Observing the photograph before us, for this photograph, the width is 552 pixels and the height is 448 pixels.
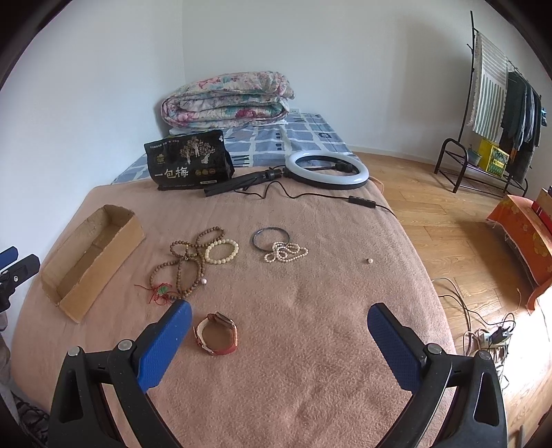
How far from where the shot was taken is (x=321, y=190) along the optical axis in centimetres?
52.6

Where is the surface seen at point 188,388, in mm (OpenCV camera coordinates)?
(-113, 189, 202)

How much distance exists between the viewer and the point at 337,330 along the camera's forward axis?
0.27 m

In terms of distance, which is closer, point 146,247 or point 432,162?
point 146,247

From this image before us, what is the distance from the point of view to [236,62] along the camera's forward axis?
3.663ft

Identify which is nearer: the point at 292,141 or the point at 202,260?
the point at 202,260

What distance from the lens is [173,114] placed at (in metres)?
0.94

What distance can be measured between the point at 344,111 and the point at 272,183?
1.32m

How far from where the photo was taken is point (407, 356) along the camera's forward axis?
2.50 inches

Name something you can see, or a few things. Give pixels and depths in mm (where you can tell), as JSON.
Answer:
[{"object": "dark bangle", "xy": [271, 237]}, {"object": "pearl strand", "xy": [286, 252]}, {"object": "red-strapped watch", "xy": [217, 333], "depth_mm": 261}, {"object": "single small bead", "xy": [369, 260], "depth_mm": 349}, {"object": "orange box", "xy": [524, 231]}, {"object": "clothes rack", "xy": [497, 114]}]

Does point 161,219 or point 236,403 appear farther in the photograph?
point 161,219

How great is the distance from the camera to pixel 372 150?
63.16 inches

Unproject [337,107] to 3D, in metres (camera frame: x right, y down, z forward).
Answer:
(0.462, -1.020, 1.373)

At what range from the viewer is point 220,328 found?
267 millimetres

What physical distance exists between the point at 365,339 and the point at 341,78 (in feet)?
5.52

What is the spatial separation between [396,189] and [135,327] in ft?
4.70

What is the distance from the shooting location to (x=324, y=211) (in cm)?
46.1

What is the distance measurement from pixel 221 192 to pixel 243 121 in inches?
29.59
